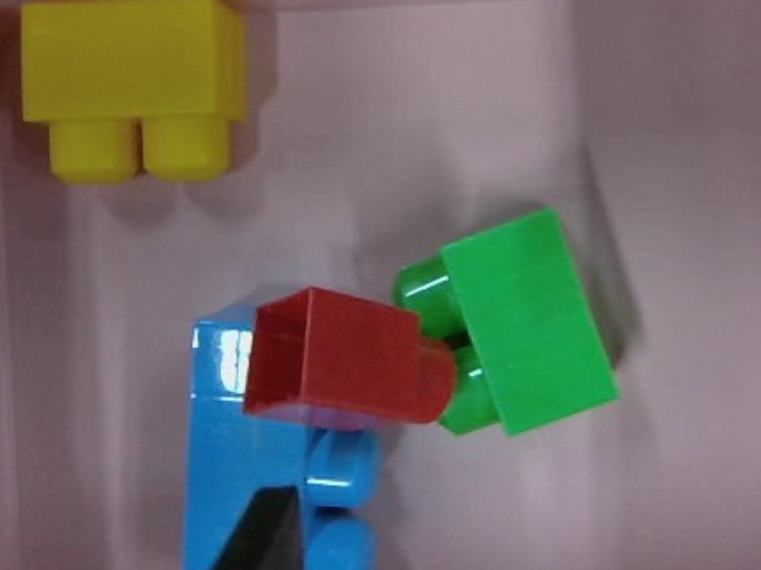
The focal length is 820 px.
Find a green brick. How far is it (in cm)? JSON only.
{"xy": [504, 285], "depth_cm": 25.2}
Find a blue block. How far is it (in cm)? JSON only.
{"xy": [241, 454], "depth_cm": 25.7}
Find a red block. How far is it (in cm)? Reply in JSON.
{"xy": [338, 360], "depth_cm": 20.9}
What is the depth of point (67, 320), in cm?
29.3
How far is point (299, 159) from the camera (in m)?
0.288
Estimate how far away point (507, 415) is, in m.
0.252
